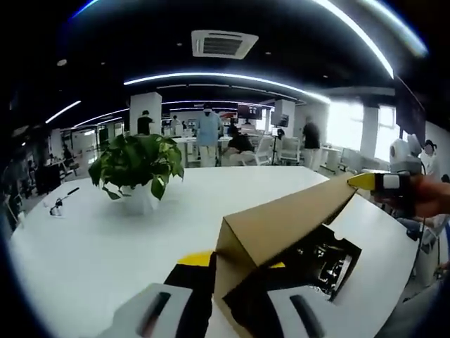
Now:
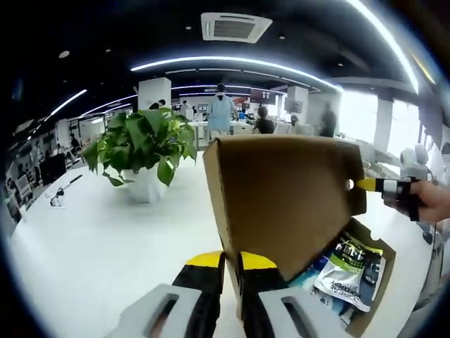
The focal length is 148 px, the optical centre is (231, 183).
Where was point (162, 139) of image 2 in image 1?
[154, 159]
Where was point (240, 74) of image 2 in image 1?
[228, 89]
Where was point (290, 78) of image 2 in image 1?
[276, 92]
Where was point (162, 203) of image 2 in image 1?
[154, 214]
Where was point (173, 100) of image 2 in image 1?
[163, 115]
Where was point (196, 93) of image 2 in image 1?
[186, 108]
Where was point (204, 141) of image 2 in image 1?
[193, 156]
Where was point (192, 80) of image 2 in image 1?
[182, 95]
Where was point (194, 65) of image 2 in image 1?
[184, 81]
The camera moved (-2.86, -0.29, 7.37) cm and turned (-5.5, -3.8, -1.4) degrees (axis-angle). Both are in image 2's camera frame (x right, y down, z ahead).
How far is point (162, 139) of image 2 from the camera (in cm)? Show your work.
In image 1: (154, 159)
Lens distortion: too large to triangulate
Depth ≈ 35.3 cm
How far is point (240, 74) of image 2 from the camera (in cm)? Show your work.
In image 1: (228, 89)
Lens distortion: too large to triangulate
Depth ≈ 412.7 cm
